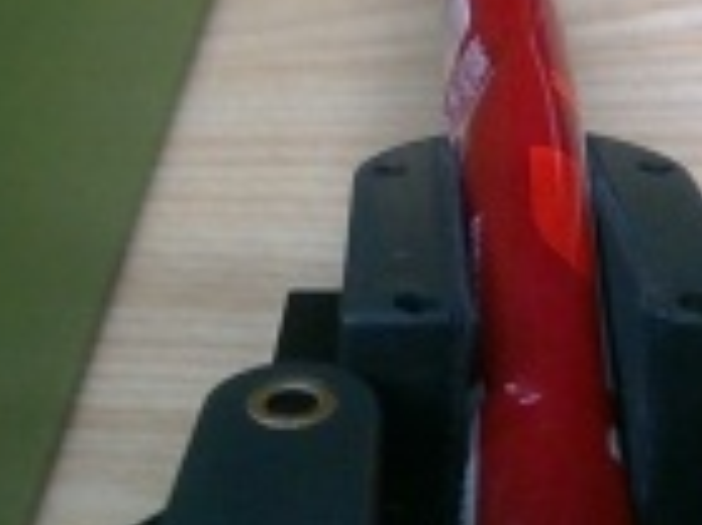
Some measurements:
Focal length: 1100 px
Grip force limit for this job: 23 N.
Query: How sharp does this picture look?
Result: It is rather soft and blurry, with little fine detail.
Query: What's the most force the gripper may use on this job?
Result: 23 N
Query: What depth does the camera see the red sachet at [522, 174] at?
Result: About 9.4 cm.
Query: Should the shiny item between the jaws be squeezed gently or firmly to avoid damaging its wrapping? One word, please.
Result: Gently
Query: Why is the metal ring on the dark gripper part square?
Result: It isn't square; it's round.
